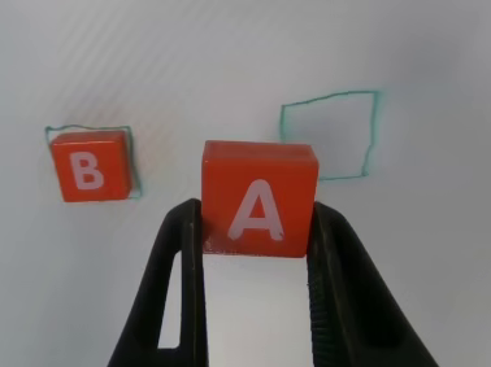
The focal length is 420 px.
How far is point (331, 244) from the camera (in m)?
0.102
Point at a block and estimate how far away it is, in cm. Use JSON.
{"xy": [257, 197], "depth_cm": 11.2}
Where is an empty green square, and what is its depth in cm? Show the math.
Position in the image: (327, 132)
Edge pixels: (281, 140), (375, 133)
Size in the image = √((375 − 281)² + (140 − 133)²) = 94 px
Actual size ≈ 4.3 cm
Distance from the camera = focal length × actual size / size in the image = 420 × 4.3 / 94 = 19.2 cm
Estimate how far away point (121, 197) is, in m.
0.194
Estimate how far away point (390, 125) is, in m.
0.191
